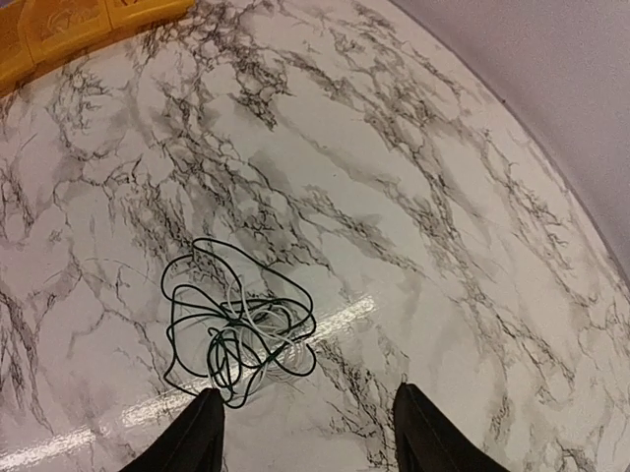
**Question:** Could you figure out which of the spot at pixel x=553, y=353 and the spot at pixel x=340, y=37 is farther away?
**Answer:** The spot at pixel x=340, y=37

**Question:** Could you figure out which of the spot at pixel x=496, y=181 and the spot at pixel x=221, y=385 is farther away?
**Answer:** The spot at pixel x=496, y=181

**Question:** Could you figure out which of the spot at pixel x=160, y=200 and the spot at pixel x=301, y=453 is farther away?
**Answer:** The spot at pixel x=160, y=200

